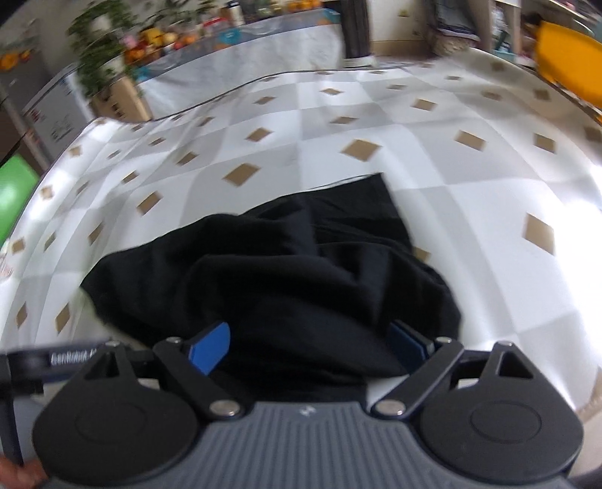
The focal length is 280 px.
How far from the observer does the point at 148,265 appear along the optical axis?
0.840 feet

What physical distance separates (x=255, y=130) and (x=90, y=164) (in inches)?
23.51

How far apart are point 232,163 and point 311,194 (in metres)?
0.175

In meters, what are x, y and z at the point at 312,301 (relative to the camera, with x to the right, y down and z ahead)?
(0.004, 0.030, 0.197)

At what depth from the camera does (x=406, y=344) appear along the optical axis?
11.8cm

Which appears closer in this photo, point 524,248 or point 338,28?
point 524,248

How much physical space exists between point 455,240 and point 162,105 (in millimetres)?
1778

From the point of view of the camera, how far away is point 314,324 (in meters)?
0.190

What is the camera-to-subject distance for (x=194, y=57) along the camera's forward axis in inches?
47.19

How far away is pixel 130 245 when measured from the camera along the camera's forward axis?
0.348 m

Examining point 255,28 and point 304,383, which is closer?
point 304,383

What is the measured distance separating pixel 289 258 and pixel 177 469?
6.47 inches

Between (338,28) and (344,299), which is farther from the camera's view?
(338,28)

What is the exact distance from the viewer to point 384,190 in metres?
0.298

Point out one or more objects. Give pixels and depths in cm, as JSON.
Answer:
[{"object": "garment", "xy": [282, 278], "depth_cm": 19.4}]

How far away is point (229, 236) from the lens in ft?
0.751

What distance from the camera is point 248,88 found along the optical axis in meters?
0.719

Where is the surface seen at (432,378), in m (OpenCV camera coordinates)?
(0.035, 0.033, 0.067)
